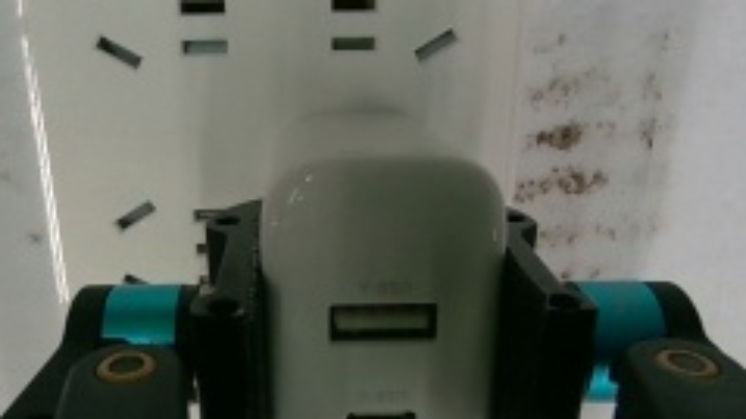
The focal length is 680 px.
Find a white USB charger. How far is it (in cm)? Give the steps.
Position in the image: (382, 354)
Endpoints: (273, 339), (494, 339)
Apparent span = 494 - 273 = 221 px
Real span ~ 3.0 cm
Depth = focal length * real span / apparent span = 680 * 3.0 / 221 = 9.2 cm
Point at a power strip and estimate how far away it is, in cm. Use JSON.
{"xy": [273, 14], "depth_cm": 11.3}
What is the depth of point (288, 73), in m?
0.117
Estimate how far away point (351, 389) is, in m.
0.094
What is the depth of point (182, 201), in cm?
12.3
